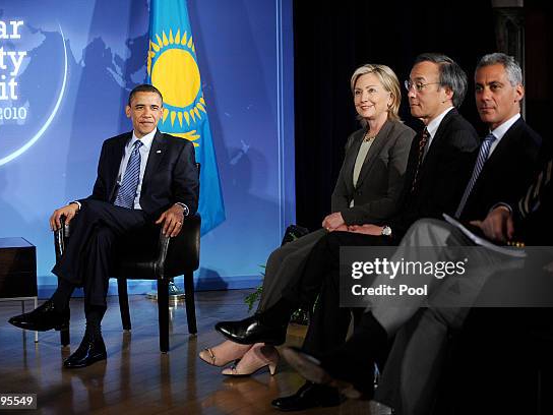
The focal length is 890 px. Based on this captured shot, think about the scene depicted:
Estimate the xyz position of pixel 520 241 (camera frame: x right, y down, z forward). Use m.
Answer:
(0.80, 0.11, 2.93)

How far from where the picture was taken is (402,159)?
3888 mm

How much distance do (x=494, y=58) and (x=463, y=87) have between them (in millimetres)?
328

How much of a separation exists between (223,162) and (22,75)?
5.21ft

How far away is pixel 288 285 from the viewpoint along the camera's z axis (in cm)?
362

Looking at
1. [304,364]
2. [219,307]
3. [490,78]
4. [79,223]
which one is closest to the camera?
[304,364]

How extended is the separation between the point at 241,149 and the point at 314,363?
4341 mm

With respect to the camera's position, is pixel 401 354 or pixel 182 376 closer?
pixel 401 354

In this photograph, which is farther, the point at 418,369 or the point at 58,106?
the point at 58,106

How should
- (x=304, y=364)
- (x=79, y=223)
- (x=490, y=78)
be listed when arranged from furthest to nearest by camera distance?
1. (x=79, y=223)
2. (x=490, y=78)
3. (x=304, y=364)

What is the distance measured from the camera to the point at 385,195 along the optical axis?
13.1 ft

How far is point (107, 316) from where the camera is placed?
18.2 ft

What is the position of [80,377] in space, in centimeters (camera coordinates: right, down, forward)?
(-86, 75, 395)

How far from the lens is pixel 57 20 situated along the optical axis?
6.54 metres

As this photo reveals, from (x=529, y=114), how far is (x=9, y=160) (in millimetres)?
3735

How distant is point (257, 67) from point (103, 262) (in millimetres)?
2858

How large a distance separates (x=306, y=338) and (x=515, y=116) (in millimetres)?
1180

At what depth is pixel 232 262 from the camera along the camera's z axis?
6.87m

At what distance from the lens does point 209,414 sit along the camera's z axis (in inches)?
132

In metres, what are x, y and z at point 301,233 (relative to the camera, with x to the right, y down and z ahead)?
(0.13, 0.13, 4.51)

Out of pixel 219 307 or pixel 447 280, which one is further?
pixel 219 307

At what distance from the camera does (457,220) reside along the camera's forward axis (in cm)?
318

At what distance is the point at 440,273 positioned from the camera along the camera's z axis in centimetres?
284
